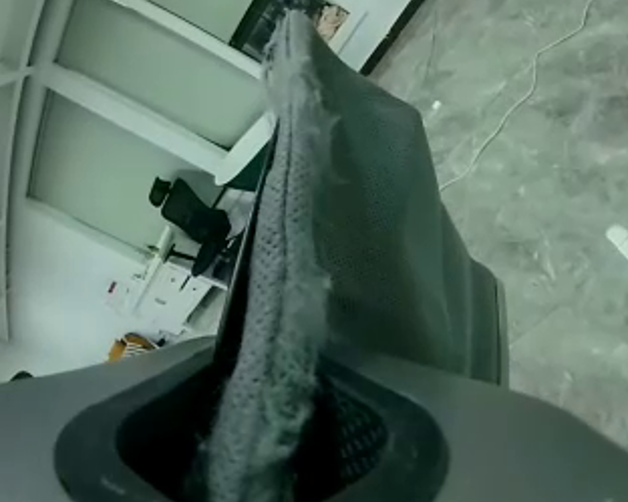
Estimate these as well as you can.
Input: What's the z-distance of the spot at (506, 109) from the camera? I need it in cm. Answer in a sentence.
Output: The depth of the spot at (506, 109) is 109.9 centimetres.
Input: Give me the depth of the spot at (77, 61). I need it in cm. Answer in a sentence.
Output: The distance from the camera to the spot at (77, 61) is 187.2 centimetres.
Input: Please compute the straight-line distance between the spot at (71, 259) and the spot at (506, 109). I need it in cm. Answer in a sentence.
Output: The estimated distance from the spot at (506, 109) to the spot at (71, 259) is 436.4 centimetres.
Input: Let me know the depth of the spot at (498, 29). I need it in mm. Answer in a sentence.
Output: The camera is separated from the spot at (498, 29) by 1212 millimetres.
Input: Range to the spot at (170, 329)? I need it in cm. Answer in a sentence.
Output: The depth of the spot at (170, 329) is 346.2 centimetres.
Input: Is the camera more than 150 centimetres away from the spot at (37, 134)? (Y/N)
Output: Y.
